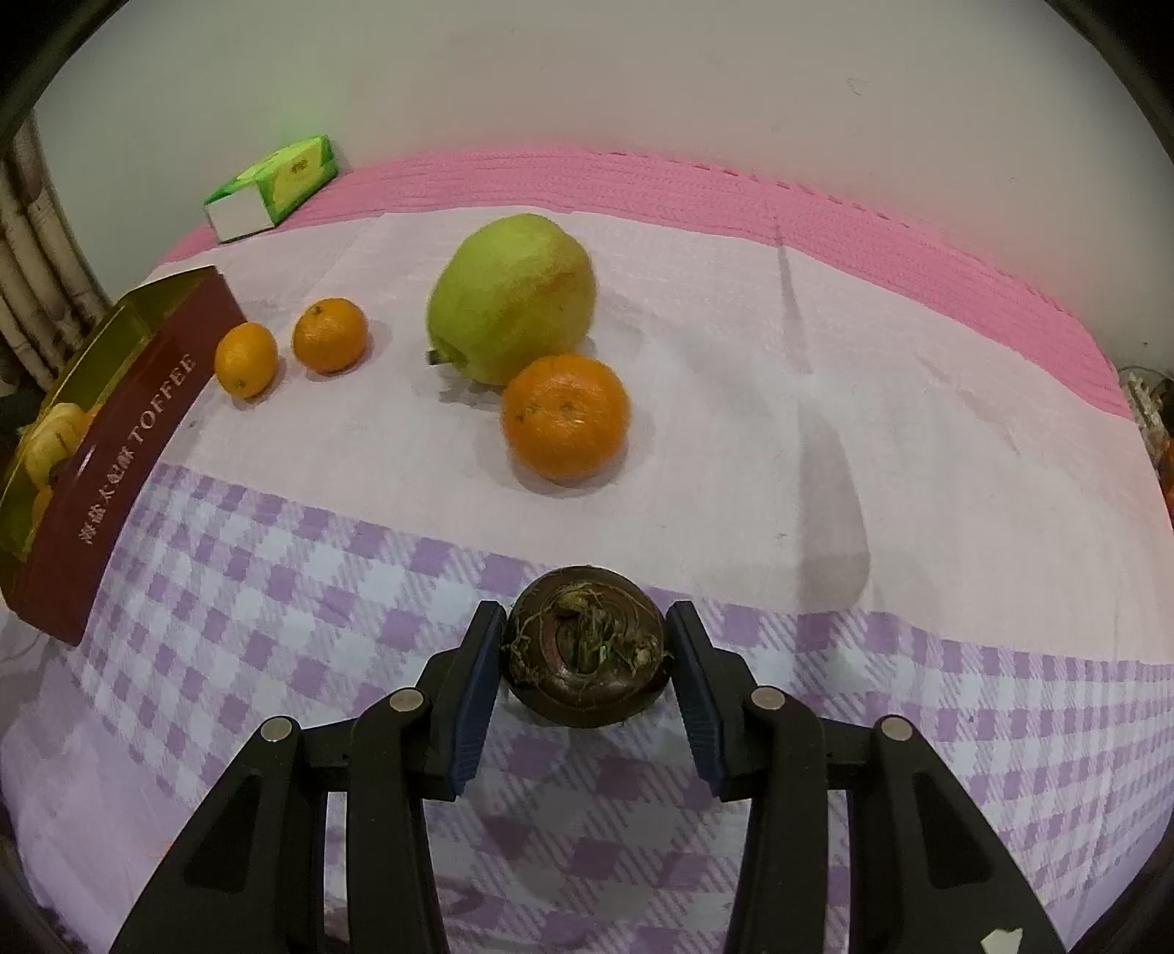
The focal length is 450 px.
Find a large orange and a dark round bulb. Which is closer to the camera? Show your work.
Large orange: pixel (566, 419), depth ≈ 13.2 cm
Dark round bulb: pixel (588, 646), depth ≈ 9.8 cm
Comparison: 9.8 < 13.2
Closer to the camera: dark round bulb
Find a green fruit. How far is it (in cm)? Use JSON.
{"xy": [514, 298], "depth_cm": 13.6}
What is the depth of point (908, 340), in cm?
20.6
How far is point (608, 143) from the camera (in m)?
0.322
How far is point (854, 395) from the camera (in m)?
0.177
